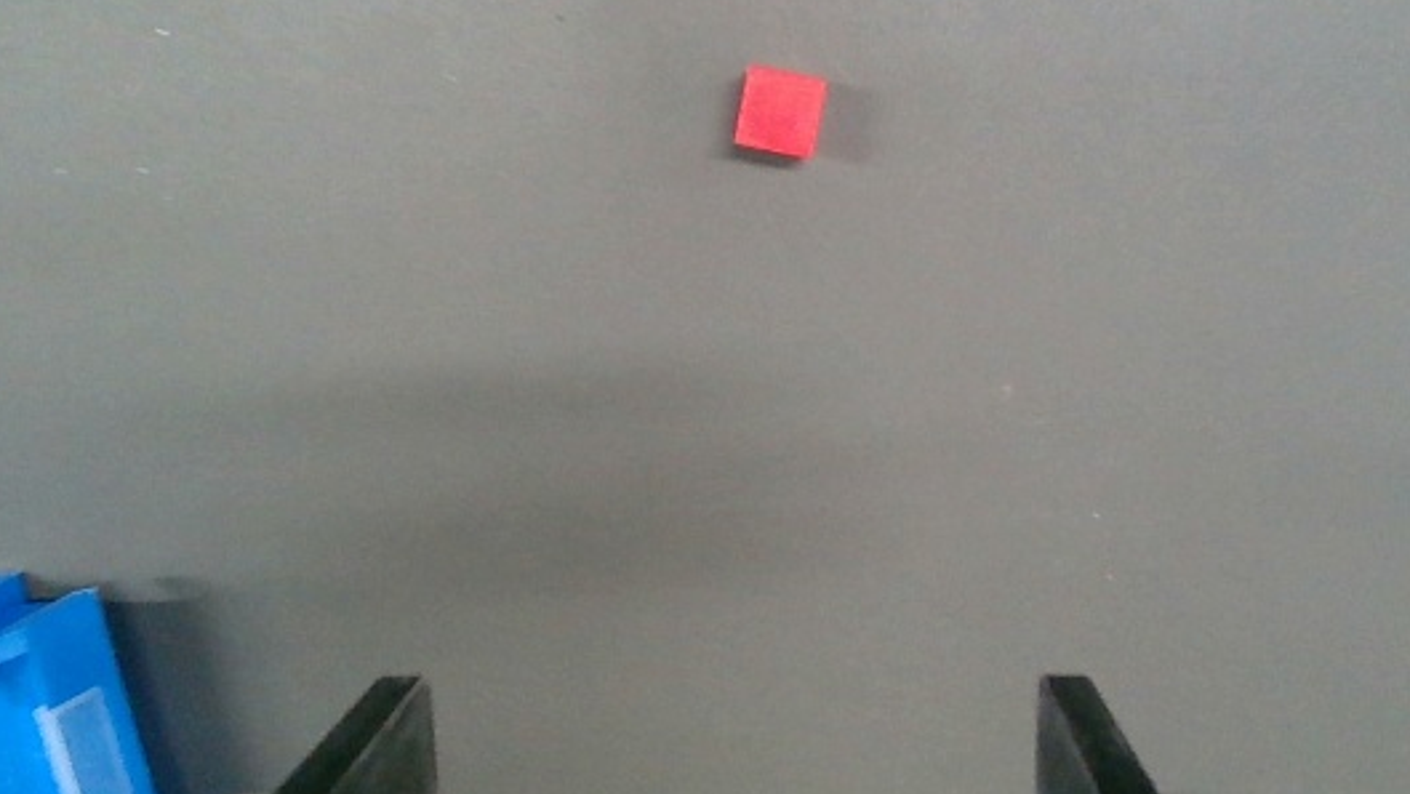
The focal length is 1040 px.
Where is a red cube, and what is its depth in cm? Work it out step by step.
Position in the image: (779, 121)
Edges: (772, 153), (788, 72)
Size in the image = √((788 - 772)² + (153 - 72)²) = 83 px
True size ≈ 3.7 cm
Distance = focal length · true size / size in the image = 1040 · 3.7 / 83 = 46.4 cm
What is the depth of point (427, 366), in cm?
54.0
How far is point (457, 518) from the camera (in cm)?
56.2
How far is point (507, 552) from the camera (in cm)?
56.6
